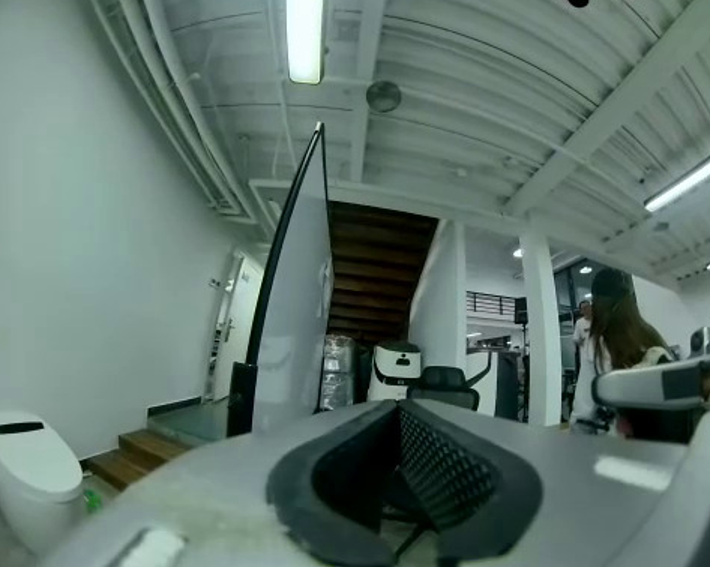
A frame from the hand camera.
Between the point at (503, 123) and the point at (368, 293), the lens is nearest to the point at (503, 123).
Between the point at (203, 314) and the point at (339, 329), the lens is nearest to the point at (203, 314).
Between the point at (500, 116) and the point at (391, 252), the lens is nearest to the point at (500, 116).
